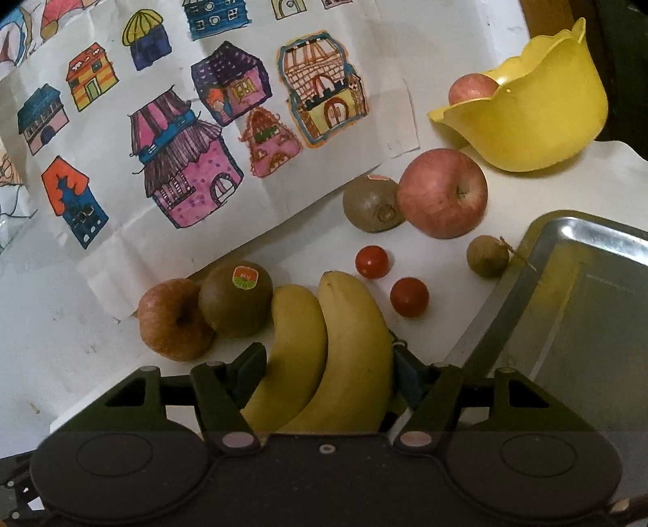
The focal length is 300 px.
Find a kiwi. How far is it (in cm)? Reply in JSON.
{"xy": [235, 297], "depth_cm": 20.6}
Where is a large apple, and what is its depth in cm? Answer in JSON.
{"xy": [442, 196], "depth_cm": 19.4}
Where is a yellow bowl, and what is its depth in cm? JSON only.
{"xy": [547, 108], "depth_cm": 16.1}
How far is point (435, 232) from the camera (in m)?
0.22
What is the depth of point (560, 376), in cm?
11.8
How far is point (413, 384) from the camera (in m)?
0.11
